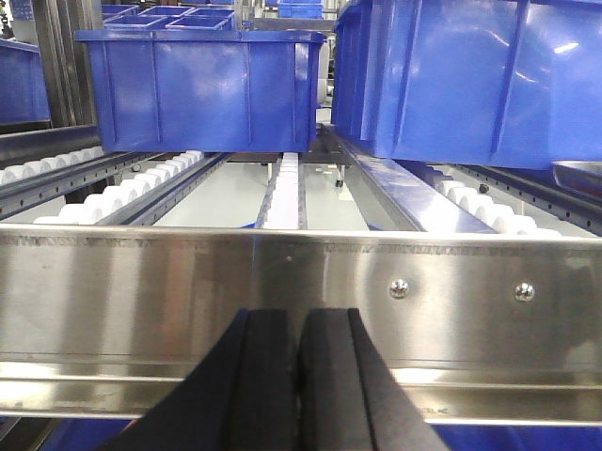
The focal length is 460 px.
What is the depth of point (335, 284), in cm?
21.3
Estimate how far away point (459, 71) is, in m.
0.46
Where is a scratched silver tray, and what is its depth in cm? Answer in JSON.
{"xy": [579, 178], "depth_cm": 45.0}
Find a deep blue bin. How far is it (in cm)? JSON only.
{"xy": [174, 91], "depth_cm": 68.1}
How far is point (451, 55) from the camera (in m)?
0.45
